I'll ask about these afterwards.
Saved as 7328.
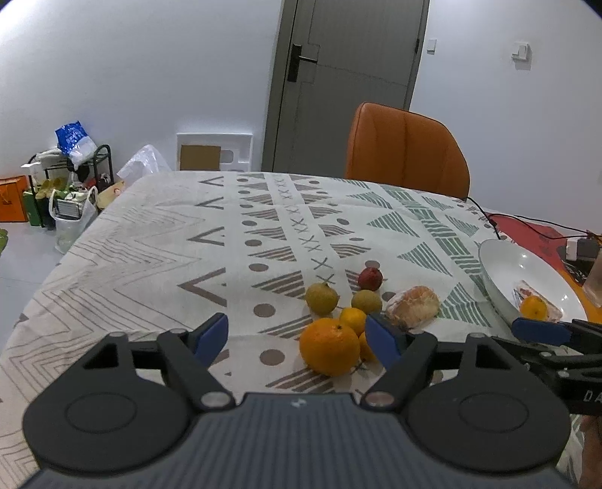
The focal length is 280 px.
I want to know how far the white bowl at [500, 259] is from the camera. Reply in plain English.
The estimated depth of the white bowl at [500, 259] from the camera is 328 millimeters.
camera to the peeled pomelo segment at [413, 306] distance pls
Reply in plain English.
The camera is separated from the peeled pomelo segment at [413, 306] by 241 millimeters.
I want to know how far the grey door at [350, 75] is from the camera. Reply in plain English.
The depth of the grey door at [350, 75] is 1413 millimeters.
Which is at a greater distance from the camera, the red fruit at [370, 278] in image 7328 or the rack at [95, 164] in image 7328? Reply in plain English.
Of the red fruit at [370, 278] in image 7328 and the rack at [95, 164] in image 7328, the one sitting further away is the rack.
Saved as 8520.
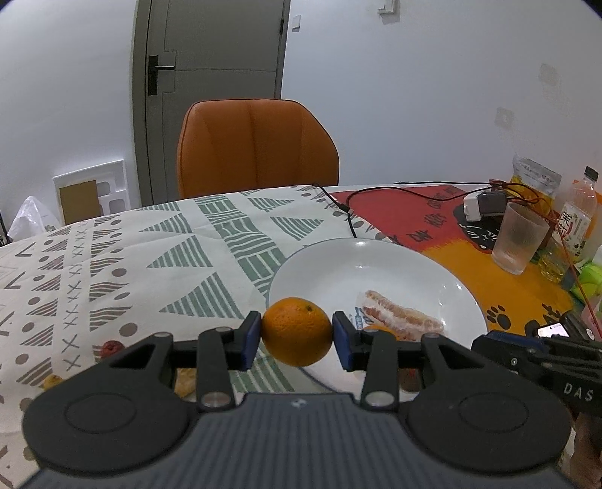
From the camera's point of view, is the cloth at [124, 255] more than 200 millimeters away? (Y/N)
Y
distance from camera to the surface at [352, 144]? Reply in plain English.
From the viewpoint of this photo, the surface at [352, 144] is 1146 millimeters away.
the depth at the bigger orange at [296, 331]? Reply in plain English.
The photo places the bigger orange at [296, 331] at a depth of 130 millimeters.
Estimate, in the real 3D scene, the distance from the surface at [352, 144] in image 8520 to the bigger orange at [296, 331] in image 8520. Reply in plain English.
The distance separating the surface at [352, 144] in image 8520 and the bigger orange at [296, 331] in image 8520 is roughly 1159 millimeters.
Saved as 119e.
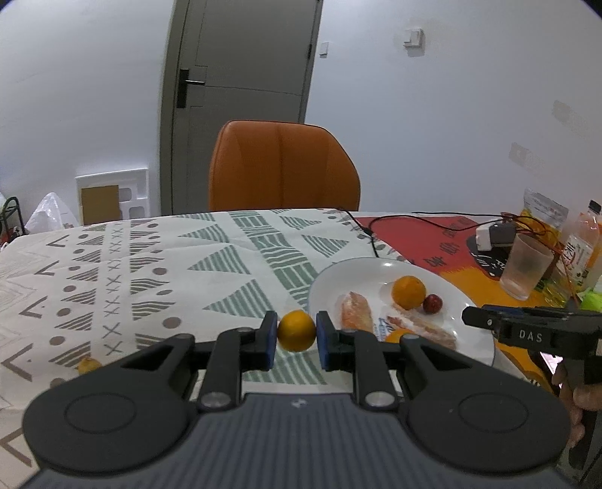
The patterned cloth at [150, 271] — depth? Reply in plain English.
Seen from the camera, the patterned cloth at [150, 271] lies at a depth of 313 millimeters.
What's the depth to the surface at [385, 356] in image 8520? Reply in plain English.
The z-distance from the camera to the surface at [385, 356] in image 8520 is 82 millimeters.
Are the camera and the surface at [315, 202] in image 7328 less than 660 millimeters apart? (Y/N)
Y
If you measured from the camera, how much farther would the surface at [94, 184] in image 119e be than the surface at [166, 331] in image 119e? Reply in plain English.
Along the depth axis, the surface at [94, 184] in image 119e lies beyond the surface at [166, 331] in image 119e by 1011 millimeters.
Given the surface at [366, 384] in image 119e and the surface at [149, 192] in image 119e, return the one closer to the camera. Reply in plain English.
For the surface at [366, 384] in image 119e versus the surface at [149, 192] in image 119e, closer to the camera is the surface at [366, 384] in image 119e.
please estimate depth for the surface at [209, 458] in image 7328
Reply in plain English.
The camera depth at the surface at [209, 458] in image 7328 is 40 millimeters.
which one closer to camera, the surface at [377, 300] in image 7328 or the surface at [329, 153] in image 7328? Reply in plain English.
Of the surface at [329, 153] in image 7328 and the surface at [377, 300] in image 7328, the one nearer the lens is the surface at [377, 300] in image 7328.
